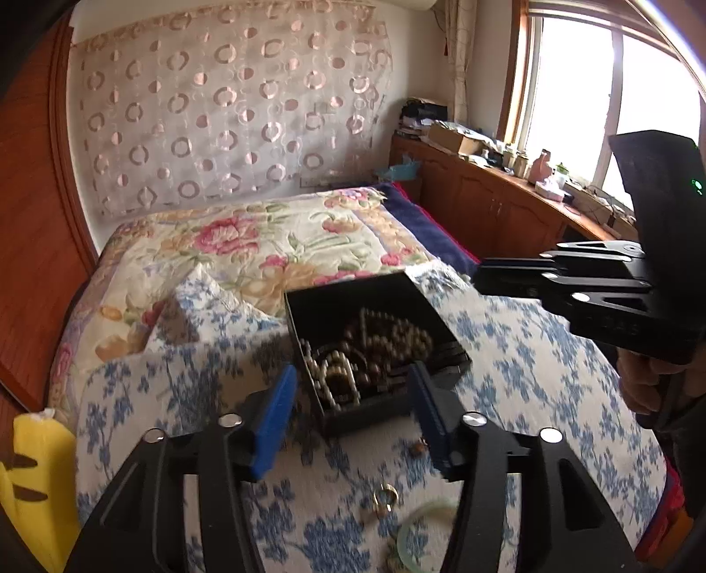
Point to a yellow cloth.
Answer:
(35,475)

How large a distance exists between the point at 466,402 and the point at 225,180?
1.968m

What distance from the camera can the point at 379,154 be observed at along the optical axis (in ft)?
6.417

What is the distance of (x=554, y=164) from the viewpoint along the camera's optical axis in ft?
3.587

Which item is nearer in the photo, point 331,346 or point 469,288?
point 331,346

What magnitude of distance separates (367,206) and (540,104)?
1.508 m

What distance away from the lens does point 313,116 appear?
158.2 cm

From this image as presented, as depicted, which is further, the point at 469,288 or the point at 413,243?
the point at 413,243

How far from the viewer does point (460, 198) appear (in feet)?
4.962

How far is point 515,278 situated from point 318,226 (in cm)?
98.0

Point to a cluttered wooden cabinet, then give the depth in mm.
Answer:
(485, 194), 1327 mm

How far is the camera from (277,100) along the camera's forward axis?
1.411 meters

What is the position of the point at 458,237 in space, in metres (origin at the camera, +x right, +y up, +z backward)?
(0.678, 0.398, -1.617)

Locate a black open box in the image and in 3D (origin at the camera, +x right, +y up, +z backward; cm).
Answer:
[348,303], at (-0.4, -0.4, -27.7)

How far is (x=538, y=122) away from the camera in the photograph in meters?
1.235

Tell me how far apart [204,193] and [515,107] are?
7.459ft

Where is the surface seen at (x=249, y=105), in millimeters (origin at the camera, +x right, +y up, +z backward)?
(-677, 1281, -1355)

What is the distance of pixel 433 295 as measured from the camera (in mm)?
343

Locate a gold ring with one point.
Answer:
[386, 498]

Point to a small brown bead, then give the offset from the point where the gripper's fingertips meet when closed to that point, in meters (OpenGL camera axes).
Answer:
(417, 447), offset (0.054, -0.088, -0.068)

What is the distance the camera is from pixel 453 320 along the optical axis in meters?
0.314

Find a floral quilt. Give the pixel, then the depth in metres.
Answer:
[247,246], 0.904 metres

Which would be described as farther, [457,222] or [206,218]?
[457,222]
